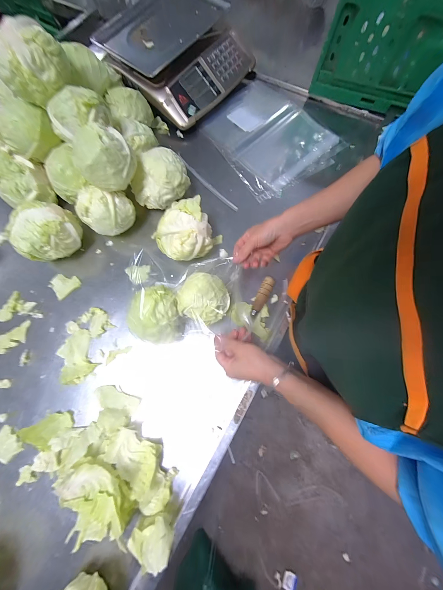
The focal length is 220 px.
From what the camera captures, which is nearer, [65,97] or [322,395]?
[322,395]

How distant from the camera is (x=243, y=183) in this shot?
0.589 metres

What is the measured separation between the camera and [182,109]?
586 mm

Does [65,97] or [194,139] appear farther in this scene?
[194,139]

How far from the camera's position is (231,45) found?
0.609 m

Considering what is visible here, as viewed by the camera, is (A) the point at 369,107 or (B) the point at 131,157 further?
(A) the point at 369,107

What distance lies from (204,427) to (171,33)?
3.393 ft

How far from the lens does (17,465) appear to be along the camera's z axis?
43.2cm

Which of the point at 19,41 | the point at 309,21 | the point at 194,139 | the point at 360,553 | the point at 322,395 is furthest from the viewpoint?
the point at 360,553

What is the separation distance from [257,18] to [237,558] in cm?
241.1

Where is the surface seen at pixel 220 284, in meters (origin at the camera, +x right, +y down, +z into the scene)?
(-0.004, -0.022, 0.420)

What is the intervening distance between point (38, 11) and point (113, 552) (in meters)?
2.308

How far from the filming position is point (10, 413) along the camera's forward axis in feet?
1.497

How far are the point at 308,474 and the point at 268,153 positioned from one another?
4.625ft

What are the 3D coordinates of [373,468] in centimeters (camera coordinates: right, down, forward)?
(16.5, 18.8, 25.6)

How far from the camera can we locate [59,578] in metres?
0.390

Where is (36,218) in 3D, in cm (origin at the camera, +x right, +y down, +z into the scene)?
(-38.8, -16.2, 43.6)

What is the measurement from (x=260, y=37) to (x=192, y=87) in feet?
2.304

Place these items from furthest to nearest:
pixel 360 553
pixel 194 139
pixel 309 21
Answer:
pixel 360 553 → pixel 309 21 → pixel 194 139

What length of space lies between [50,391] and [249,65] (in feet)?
3.400

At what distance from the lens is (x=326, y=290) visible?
0.258m

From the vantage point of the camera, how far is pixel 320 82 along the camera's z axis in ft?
2.031

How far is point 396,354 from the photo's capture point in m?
0.180
